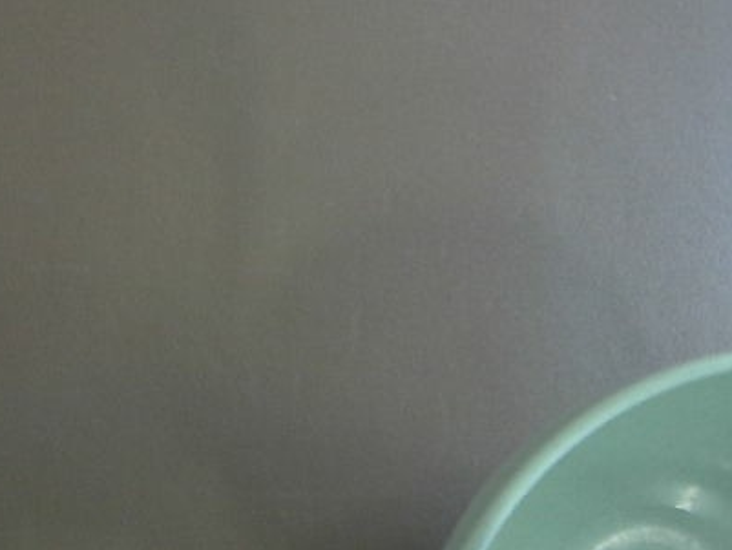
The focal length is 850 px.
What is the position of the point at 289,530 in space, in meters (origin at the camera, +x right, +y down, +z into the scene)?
(-0.018, 0.059, 0.196)

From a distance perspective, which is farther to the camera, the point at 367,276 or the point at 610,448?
the point at 367,276

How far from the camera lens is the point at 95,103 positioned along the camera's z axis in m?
0.19

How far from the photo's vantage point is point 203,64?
19.9cm

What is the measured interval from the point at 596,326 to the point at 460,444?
0.155ft

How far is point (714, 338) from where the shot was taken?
0.752ft

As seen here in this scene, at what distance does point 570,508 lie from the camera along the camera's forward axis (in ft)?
0.62

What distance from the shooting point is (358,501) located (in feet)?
0.66

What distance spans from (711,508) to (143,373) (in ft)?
0.43

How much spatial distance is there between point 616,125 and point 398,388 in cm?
9.1

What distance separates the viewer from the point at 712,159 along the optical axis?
233mm

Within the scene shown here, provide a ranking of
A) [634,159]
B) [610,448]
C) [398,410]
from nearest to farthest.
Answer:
1. [610,448]
2. [398,410]
3. [634,159]

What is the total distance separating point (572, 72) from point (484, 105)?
0.03 metres

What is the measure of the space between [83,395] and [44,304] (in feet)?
0.07

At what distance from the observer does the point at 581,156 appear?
22.3cm

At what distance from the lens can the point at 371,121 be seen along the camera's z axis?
0.684 ft

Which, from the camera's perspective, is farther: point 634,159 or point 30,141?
point 634,159

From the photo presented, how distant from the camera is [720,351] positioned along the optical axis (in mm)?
230

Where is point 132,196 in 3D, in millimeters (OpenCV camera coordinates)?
(-53, -18, 192)

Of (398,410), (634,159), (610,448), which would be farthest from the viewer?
(634,159)

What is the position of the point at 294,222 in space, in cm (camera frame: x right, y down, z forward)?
(-1.7, -1.3, 20.2)

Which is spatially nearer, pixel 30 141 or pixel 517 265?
pixel 30 141

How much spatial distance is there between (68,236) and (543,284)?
0.12 meters
